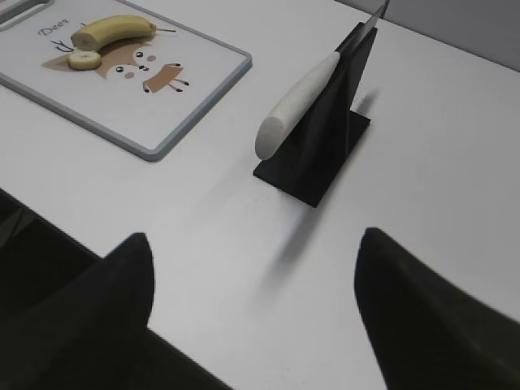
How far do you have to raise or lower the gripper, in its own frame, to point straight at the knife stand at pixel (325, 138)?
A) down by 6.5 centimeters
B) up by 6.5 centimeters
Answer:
A
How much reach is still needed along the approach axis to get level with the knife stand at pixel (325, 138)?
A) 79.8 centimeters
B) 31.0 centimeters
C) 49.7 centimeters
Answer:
B
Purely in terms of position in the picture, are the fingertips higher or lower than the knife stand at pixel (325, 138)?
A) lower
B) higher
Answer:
A
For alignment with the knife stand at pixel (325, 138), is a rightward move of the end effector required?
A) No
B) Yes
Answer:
B
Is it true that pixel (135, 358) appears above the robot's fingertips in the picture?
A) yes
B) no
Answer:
B
